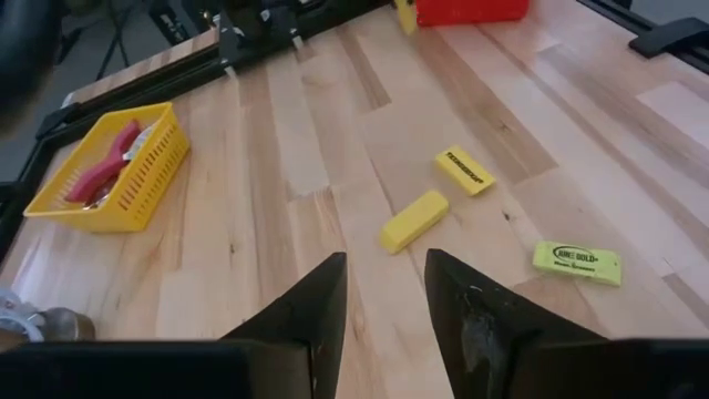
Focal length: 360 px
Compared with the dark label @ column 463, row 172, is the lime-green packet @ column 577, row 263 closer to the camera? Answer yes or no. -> Yes.
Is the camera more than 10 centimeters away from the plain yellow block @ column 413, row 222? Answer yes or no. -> Yes.
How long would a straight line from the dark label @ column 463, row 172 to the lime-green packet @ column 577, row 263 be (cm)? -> About 10.5 centimeters apart.
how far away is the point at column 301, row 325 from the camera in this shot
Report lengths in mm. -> Estimated at 62 millimeters.
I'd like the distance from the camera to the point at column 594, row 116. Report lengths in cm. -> The point at column 594, row 116 sits about 29.9 centimeters away.
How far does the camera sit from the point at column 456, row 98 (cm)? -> That's 36.3 centimeters.
